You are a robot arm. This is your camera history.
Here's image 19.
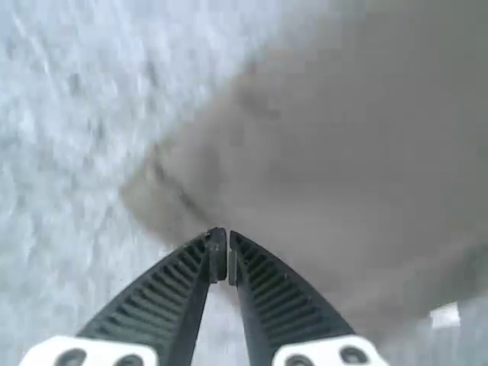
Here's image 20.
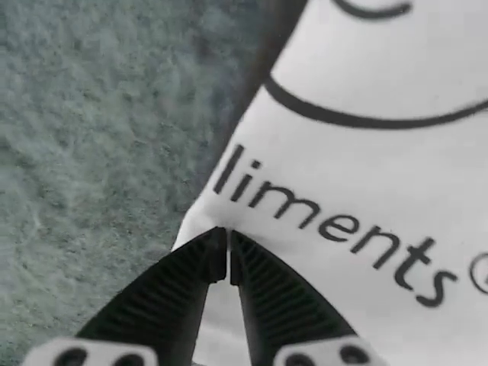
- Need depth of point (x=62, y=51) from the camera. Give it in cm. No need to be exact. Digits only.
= 13
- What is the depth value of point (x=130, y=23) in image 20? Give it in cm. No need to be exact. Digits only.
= 13
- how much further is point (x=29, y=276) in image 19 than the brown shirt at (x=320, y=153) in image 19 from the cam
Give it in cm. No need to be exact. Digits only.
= 3
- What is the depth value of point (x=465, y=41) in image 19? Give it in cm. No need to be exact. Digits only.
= 14
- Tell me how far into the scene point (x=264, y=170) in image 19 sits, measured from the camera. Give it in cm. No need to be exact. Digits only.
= 17
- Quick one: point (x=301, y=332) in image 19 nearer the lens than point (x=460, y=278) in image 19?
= yes
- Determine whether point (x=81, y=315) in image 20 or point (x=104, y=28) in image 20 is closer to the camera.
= point (x=104, y=28) in image 20
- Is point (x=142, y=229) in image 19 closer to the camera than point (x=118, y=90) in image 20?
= no
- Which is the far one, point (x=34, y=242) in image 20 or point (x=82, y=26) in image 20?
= point (x=34, y=242) in image 20
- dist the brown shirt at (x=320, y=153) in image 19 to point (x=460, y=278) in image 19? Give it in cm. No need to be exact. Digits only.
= 11
